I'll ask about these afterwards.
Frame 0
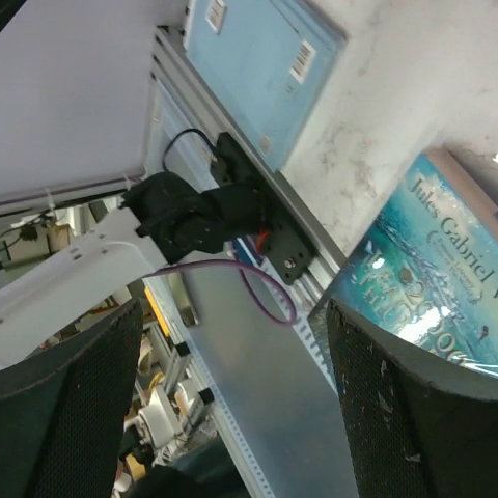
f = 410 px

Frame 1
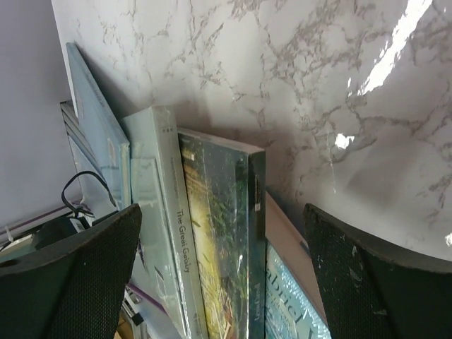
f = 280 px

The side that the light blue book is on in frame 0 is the right.
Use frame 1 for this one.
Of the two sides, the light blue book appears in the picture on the left.
